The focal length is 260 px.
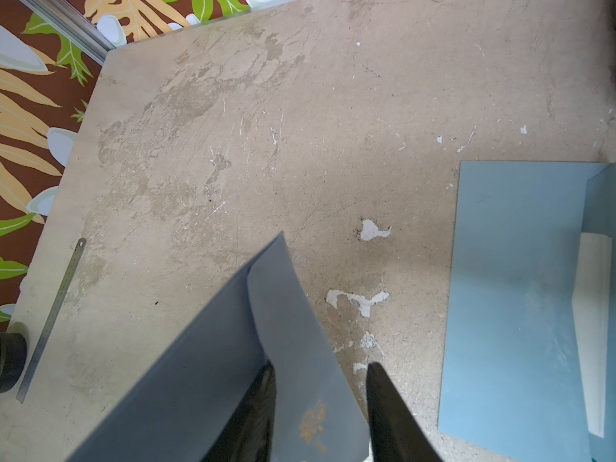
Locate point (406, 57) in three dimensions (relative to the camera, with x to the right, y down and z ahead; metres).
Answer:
(0.116, -0.189, 0.296)

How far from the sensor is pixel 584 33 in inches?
9.19

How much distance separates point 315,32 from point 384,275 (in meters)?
0.322

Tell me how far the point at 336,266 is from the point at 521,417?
180mm

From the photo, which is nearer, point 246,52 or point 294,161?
point 294,161

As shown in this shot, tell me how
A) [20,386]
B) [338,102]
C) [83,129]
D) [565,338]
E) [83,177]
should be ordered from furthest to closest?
[83,129], [83,177], [20,386], [338,102], [565,338]

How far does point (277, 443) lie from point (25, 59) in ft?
2.339

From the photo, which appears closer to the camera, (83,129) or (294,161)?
(294,161)

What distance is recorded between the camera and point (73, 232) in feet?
1.433

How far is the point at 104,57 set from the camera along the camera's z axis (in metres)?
0.569

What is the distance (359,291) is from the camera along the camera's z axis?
0.251 m

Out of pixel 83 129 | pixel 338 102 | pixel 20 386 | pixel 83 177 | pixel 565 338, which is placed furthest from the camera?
pixel 83 129

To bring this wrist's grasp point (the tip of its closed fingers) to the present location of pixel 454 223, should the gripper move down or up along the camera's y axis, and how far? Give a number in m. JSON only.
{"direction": "up", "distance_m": 0.057}

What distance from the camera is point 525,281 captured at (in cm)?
20.5

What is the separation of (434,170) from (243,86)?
28.8cm

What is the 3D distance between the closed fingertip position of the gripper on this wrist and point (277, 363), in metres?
0.018

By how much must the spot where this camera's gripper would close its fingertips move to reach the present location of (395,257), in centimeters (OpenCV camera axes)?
(8.0, -2.6, 15.1)

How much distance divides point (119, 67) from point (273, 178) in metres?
0.444

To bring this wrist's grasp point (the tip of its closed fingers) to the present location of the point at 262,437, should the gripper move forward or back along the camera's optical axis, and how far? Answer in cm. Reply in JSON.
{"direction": "back", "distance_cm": 1.9}

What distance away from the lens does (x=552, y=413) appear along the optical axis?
180 millimetres

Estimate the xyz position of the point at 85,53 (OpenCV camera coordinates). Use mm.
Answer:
(-465, -347, 563)

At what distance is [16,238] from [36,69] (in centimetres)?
28.9

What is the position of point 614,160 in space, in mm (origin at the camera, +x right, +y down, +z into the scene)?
(255, -55, 203)

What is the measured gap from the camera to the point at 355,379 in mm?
233

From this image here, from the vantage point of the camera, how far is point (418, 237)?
244 millimetres

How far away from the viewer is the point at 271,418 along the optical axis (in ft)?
0.282

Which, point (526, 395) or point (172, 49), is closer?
point (526, 395)
